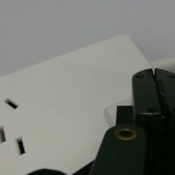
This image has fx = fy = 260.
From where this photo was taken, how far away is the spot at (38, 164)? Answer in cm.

11.0

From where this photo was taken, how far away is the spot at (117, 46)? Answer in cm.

14.3

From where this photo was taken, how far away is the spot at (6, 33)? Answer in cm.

20.0

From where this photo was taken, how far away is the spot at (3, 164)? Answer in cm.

11.3

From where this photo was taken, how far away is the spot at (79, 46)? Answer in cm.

18.1

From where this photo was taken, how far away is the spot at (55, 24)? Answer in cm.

19.9

